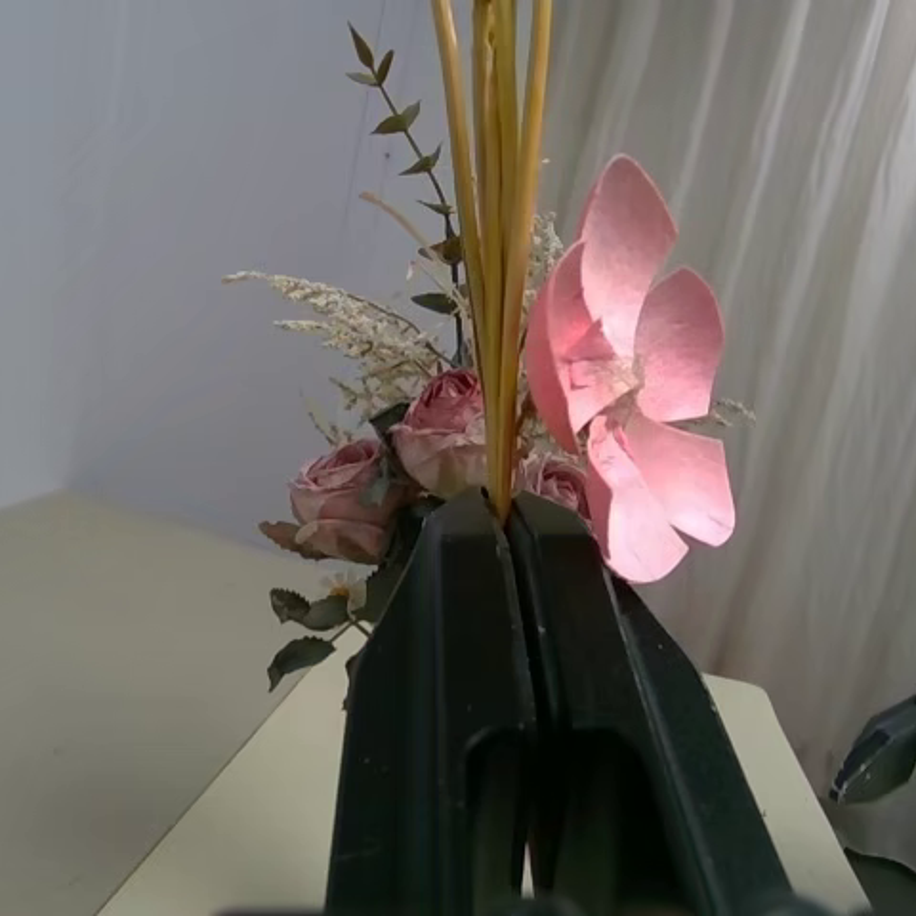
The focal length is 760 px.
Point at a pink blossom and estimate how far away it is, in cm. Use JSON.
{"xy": [621, 344], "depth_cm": 9.9}
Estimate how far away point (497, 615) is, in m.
0.068
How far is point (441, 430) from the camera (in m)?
0.202
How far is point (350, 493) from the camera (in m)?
0.224
